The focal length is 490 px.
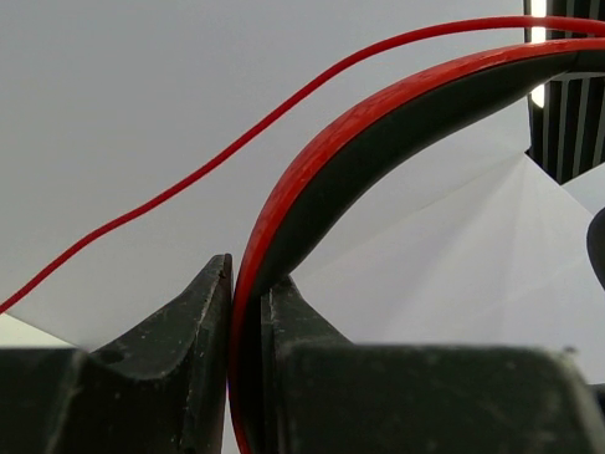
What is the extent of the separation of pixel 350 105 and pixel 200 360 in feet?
2.346

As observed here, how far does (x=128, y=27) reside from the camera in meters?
0.545

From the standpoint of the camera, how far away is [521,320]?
85.7cm

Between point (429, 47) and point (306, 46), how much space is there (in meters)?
0.199

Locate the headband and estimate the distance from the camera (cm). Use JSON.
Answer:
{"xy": [375, 122], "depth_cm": 10.8}

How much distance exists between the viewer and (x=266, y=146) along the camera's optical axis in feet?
2.465

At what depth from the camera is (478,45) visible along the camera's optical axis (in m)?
0.765

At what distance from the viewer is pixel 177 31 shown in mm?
570

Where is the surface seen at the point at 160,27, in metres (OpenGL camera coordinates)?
(-0.168, 0.236, -0.560)

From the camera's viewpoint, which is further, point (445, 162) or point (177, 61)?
point (445, 162)

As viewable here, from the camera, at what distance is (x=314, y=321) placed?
0.091 meters

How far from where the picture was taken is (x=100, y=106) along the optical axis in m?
0.600

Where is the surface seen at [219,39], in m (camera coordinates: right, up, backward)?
(-0.105, 0.236, -0.599)

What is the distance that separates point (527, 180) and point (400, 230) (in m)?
0.261

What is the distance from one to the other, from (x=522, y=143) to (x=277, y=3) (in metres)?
0.626

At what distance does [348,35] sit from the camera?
2.198 ft

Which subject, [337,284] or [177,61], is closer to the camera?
[177,61]

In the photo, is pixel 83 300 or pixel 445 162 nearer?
pixel 83 300
